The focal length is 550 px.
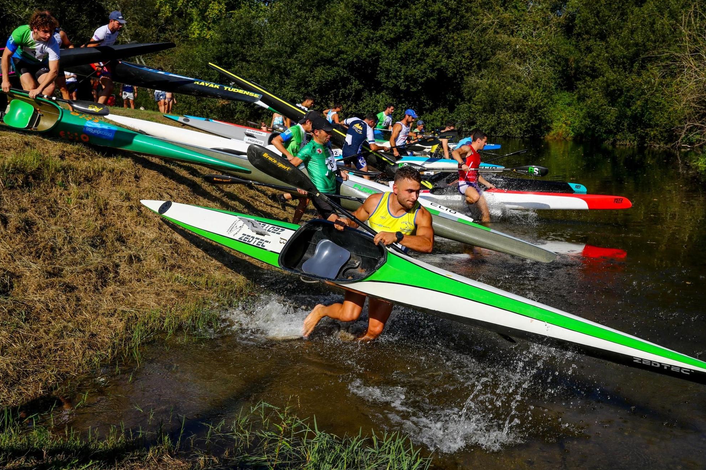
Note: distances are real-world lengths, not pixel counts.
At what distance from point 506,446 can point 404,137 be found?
10980 mm

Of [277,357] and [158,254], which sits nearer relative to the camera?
[277,357]

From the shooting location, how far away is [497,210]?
11244 mm

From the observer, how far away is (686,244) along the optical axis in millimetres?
8611

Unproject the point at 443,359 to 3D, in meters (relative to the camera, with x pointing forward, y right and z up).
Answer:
(5.00, 0.82, -1.13)

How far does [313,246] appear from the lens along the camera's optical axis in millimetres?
5624

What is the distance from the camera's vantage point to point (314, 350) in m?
5.08

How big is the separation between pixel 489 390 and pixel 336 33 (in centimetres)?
2518

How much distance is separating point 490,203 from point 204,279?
22.2ft

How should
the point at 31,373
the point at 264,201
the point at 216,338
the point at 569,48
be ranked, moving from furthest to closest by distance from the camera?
the point at 569,48, the point at 264,201, the point at 216,338, the point at 31,373

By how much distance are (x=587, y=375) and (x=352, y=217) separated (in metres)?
2.51

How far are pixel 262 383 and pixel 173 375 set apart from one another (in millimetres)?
731

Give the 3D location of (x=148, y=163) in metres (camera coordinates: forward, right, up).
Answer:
(7.74, -2.87, 1.01)

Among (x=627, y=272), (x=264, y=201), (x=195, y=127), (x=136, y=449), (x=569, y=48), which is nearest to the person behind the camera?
(x=136, y=449)

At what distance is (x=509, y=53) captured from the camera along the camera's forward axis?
30.0m

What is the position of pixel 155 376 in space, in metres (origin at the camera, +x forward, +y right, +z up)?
(4.42, -1.59, -1.13)

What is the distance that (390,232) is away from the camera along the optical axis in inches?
191

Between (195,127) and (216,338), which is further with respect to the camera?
(195,127)

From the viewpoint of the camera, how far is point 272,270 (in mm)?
7086

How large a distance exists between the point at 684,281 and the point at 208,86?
8.38 meters

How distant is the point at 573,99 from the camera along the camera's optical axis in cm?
3100

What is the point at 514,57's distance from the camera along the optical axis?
3047 cm

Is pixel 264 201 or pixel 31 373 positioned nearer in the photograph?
pixel 31 373
